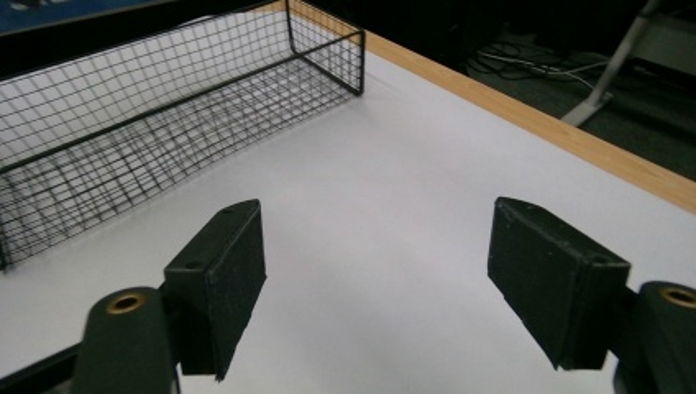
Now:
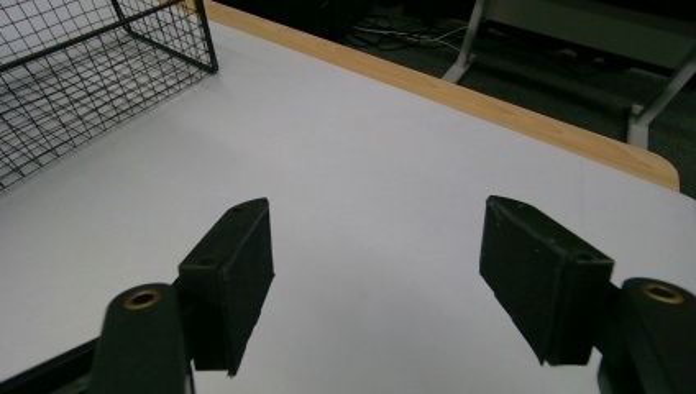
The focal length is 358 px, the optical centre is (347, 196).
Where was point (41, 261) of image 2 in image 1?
hidden
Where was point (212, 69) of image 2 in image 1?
[358, 93]
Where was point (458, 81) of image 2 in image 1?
[585, 121]
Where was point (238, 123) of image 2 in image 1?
[375, 144]
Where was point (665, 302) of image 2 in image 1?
on the gripper
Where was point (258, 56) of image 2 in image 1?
[398, 85]
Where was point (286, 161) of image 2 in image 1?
[413, 186]
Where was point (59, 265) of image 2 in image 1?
hidden
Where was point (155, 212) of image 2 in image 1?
[301, 209]
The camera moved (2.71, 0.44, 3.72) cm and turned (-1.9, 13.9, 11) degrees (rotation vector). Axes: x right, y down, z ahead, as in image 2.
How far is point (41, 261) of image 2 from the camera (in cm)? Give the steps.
Same point in image 1: hidden, so can't triangulate
Depth by eye ≈ 22.4 cm
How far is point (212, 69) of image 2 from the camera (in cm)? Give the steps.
Same point in image 1: (358, 93)
Lens distortion: small
Without the rotation = (358, 93) rotated by (1.9, -13.9, -11) degrees = (248, 85)
Disparity in x = 248 - 212 = 36 px
Pixels from centre = 248 - 347 = -99 px
Depth = (focal length · move right - pixels from centre · move ahead) / disparity = (358 · 2.71 - (-99) · 3.72) / 36 = (970.18 - (-368.28)) / 36 = 1338.46 / 36 = 37.2 cm
